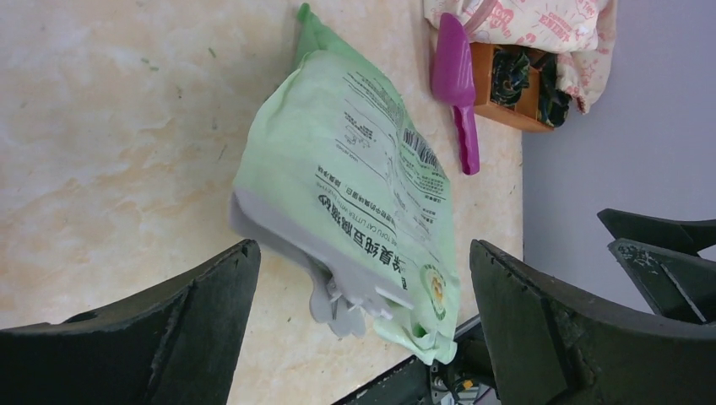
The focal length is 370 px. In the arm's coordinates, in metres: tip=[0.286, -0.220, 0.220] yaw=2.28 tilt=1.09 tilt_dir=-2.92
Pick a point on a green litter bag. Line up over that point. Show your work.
Green litter bag: pixel (341, 175)
Spot straight below the gripper: (291, 241)
Gap right in the image: about 0.052 m
Gap up in the image: about 0.040 m
Image right, in the arm's axes = (cos(yaw), sin(yaw)) = (cos(2.28), sin(2.28)) = (-0.651, 0.759)
Image up, in the arm's axes = (-sin(yaw), cos(yaw)) = (-0.759, -0.651)
Move = gap right * image right + gap up * image up = 0.052 * (-0.651, 0.759) + 0.040 * (-0.759, -0.651) = (-0.064, 0.013) m
Goal = tip + move = (0.286, -0.220) + (-0.064, 0.013) = (0.222, -0.207) m
Distance to move = sqrt((-0.064)^2 + 0.013^2) = 0.065 m
Lined up to begin with (within 0.02 m)? 0.065 >= 0.02, so no
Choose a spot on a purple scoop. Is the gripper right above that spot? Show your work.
Purple scoop: pixel (451, 82)
Spot straight below the gripper: (291, 241)
Gap right in the image: about 0.300 m
Gap up in the image: about 0.185 m
Image right, in the arm's axes = (cos(yaw), sin(yaw)) = (cos(2.28), sin(2.28)) = (-0.651, 0.759)
Image up, in the arm's axes = (-sin(yaw), cos(yaw)) = (-0.759, -0.651)
Move = gap right * image right + gap up * image up = 0.300 * (-0.651, 0.759) + 0.185 * (-0.759, -0.651) = (-0.336, 0.107) m
Goal = tip + move = (0.286, -0.220) + (-0.336, 0.107) = (-0.050, -0.113) m
Distance to move = sqrt((-0.336)^2 + 0.107^2) = 0.353 m
Lined up (within 0.02 m)? 0.353 >= 0.02, so no
